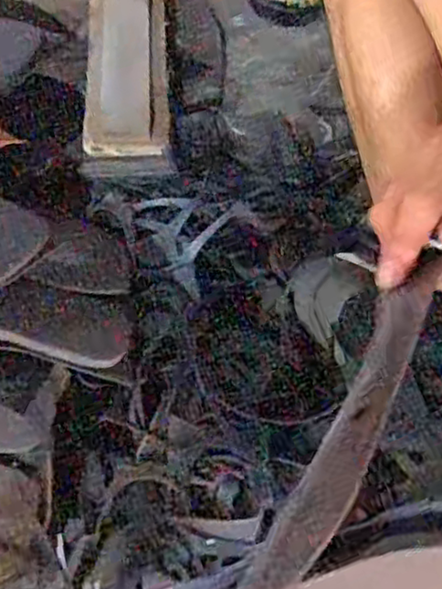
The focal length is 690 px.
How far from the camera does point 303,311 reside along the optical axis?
0.624 meters

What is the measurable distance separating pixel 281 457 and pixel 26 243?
11.49 inches

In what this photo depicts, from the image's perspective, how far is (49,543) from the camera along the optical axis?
1.867 feet

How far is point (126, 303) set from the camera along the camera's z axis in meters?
0.627

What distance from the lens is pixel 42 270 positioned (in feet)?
2.042

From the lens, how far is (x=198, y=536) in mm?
557

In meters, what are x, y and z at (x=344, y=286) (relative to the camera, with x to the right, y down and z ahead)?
(0.111, -0.009, 0.630)

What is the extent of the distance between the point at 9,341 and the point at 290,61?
43.5 cm

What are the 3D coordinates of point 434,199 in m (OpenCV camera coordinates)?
(0.107, -0.048, 0.346)

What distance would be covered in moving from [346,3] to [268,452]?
0.358 metres

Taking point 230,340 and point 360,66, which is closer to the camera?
point 360,66

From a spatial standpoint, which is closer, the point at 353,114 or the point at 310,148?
the point at 353,114

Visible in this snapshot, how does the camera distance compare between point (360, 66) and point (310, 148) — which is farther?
point (310, 148)

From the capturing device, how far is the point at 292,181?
0.704 m

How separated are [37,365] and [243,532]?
20.7 centimetres

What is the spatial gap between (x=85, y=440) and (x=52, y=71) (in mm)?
388

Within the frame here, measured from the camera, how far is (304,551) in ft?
0.715

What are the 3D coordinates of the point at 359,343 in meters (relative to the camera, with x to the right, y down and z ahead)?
(0.118, 0.040, 0.606)

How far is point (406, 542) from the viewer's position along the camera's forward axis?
21.6 centimetres

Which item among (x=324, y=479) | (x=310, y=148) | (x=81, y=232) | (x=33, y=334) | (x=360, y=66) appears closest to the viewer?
(x=324, y=479)

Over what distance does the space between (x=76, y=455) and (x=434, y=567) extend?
1.336ft

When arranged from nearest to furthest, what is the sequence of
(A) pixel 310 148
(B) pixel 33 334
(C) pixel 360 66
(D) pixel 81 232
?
(C) pixel 360 66 → (B) pixel 33 334 → (D) pixel 81 232 → (A) pixel 310 148

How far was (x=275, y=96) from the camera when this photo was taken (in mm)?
745
